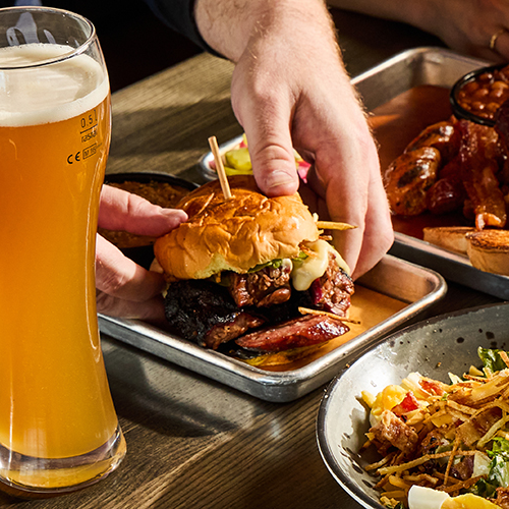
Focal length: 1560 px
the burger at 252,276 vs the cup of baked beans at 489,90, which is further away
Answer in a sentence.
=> The cup of baked beans is deeper.
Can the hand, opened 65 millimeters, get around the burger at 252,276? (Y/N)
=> N
